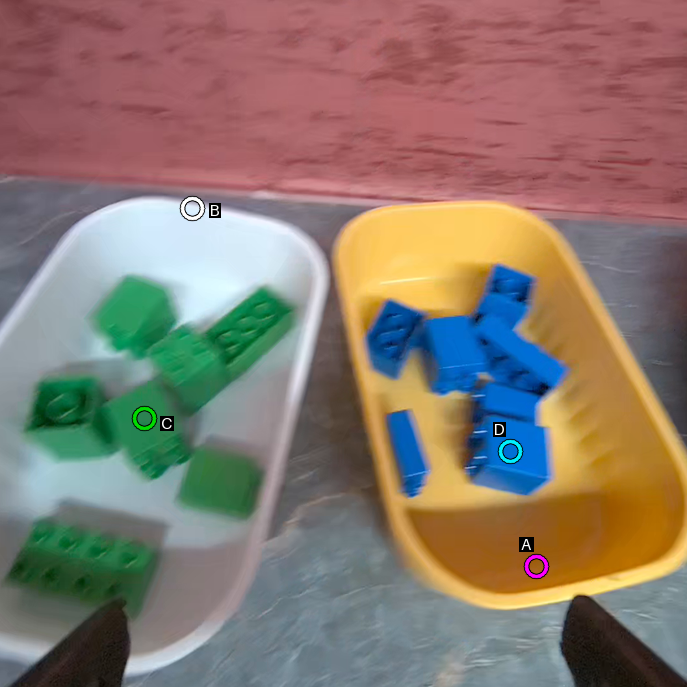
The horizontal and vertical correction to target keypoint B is 0.099 m left and 0.047 m up.
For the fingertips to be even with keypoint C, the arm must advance 0.153 m.
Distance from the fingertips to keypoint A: 0.206 m.
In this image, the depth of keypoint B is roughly 0.295 m.
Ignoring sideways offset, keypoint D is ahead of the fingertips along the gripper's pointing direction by 0.150 m.
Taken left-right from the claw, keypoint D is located 0.100 m right.
